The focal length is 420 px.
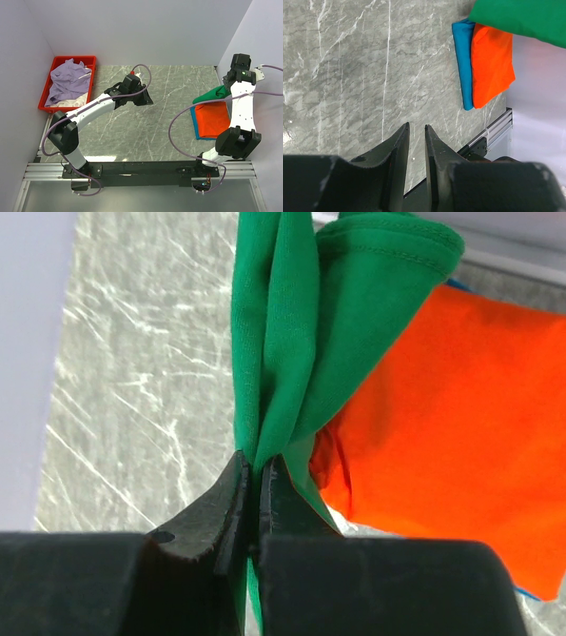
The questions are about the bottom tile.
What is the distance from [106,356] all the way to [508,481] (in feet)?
1.444

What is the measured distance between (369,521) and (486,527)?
3.56 inches

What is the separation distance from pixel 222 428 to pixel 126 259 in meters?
0.221

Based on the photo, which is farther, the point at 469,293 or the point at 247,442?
the point at 469,293

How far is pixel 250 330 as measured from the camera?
13.0 centimetres

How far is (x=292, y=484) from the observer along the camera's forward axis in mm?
111

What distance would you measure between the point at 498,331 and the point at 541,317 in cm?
3.1

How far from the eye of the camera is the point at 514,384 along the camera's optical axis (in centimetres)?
30.2

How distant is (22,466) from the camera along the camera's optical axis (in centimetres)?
55.3

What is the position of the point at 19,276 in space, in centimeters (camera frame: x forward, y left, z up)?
(44.6, 29.4, 16.4)

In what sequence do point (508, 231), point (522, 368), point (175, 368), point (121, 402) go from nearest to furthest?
point (522, 368), point (508, 231), point (175, 368), point (121, 402)

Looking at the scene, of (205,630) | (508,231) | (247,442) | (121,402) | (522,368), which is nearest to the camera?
(205,630)

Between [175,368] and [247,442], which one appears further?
[175,368]

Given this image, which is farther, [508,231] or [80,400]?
[80,400]

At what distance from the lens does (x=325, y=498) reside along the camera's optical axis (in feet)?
1.217

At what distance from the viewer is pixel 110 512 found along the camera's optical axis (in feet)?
1.767

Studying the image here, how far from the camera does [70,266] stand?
489mm

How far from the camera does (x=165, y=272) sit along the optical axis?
0.442 metres

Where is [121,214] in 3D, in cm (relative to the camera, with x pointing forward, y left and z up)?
(44.9, 18.1, 23.5)

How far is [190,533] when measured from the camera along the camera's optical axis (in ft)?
0.258

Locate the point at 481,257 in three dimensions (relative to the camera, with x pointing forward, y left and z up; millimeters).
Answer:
(337, -163, 137)

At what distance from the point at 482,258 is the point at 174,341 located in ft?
1.020

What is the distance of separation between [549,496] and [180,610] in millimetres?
327
